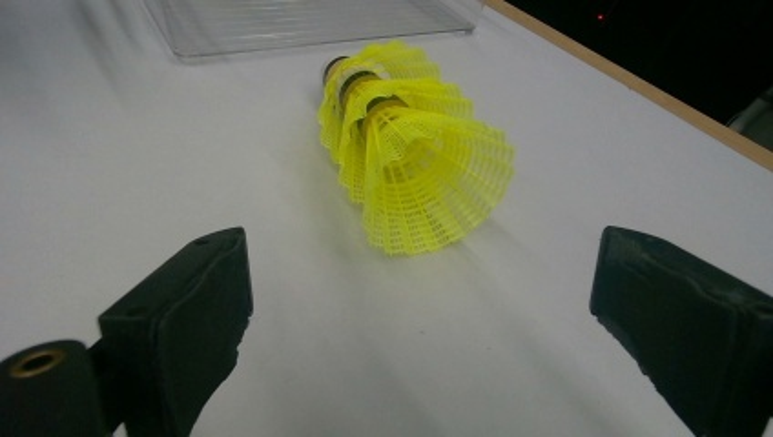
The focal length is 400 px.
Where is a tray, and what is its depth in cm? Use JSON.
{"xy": [301, 22], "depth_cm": 30.4}
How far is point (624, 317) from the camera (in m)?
0.083
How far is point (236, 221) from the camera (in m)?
0.169
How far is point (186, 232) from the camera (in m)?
0.161
